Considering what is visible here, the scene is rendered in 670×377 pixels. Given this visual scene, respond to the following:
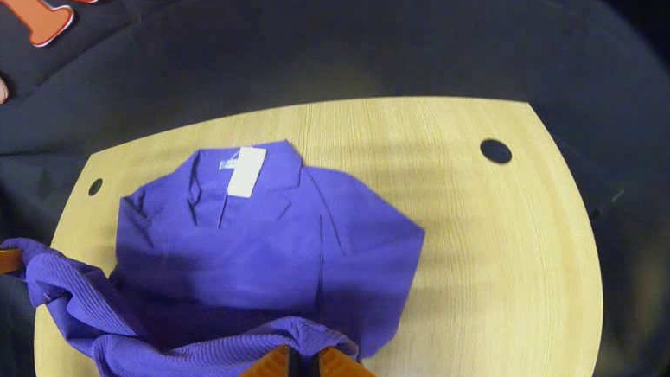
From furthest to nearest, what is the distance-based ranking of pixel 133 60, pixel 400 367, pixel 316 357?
pixel 133 60 → pixel 400 367 → pixel 316 357

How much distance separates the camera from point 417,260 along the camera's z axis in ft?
1.008

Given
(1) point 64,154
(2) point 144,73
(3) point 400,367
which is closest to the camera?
(3) point 400,367

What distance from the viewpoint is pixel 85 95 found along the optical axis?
1.129 ft

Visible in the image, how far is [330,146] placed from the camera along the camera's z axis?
444 mm

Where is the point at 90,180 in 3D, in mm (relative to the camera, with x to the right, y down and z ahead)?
(-631, -52, 522)

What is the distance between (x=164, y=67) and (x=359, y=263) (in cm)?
44.1

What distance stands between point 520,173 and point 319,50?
36.6 cm

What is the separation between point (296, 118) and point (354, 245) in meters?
0.297

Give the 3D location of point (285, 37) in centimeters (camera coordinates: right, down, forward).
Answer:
(-5.8, -24.2, 33.2)

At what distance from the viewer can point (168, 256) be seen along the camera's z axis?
339mm

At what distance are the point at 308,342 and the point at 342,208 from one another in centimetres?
25.0

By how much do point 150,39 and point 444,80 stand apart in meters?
0.467

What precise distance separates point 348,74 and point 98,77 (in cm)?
43.6

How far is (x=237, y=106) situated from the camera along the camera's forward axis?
494 mm

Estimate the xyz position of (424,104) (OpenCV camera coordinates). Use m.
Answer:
(0.168, -0.179, 0.479)

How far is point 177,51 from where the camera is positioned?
32.0cm

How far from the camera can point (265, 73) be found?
40.8 centimetres

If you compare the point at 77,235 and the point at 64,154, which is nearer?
the point at 77,235

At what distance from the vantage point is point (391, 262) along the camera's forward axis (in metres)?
0.309

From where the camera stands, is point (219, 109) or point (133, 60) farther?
point (219, 109)

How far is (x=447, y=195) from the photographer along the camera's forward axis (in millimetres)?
364

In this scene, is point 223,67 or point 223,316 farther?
point 223,67
